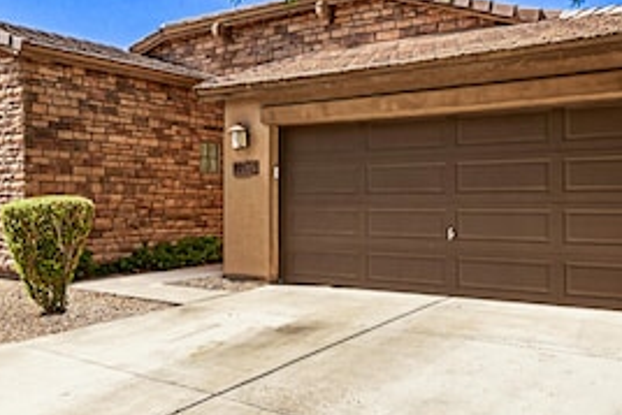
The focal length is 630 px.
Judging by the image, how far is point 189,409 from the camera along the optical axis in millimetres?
3847

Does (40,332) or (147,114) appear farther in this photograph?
(147,114)

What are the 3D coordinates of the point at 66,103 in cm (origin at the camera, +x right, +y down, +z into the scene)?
(-378, -160, 927)

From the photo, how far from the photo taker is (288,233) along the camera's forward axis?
28.7 feet

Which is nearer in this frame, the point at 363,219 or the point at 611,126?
the point at 611,126

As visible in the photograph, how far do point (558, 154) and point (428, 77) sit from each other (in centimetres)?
168

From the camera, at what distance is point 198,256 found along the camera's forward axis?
1101 centimetres

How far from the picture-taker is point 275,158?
8738 millimetres

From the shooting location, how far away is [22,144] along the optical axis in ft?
28.6

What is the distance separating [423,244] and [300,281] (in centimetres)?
187

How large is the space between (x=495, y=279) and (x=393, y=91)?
2.54 metres

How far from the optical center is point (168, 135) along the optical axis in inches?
430

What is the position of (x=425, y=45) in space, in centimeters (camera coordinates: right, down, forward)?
(154, -225, 876)

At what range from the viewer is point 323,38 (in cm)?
1287

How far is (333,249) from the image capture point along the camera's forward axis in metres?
8.41

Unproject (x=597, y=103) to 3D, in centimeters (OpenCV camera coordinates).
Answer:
(295, -110, 678)

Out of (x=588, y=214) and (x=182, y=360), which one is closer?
(x=182, y=360)

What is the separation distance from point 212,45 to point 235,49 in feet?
2.13

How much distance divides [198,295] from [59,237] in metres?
2.02

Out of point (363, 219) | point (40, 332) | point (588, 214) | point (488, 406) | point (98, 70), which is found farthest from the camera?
point (98, 70)

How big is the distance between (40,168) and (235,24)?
245 inches

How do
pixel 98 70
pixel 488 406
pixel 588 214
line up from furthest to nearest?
1. pixel 98 70
2. pixel 588 214
3. pixel 488 406

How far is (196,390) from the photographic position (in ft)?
13.7
